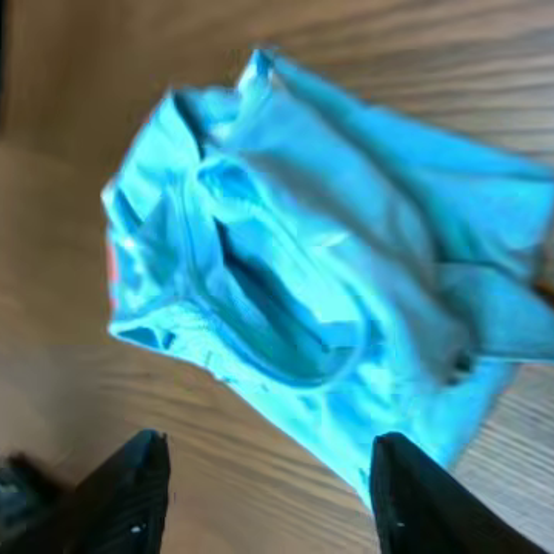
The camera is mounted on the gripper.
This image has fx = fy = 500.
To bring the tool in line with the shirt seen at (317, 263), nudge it right.
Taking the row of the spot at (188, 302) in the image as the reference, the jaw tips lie below it.
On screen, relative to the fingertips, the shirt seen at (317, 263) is higher.
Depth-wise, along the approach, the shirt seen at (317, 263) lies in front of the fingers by 5.3 inches.
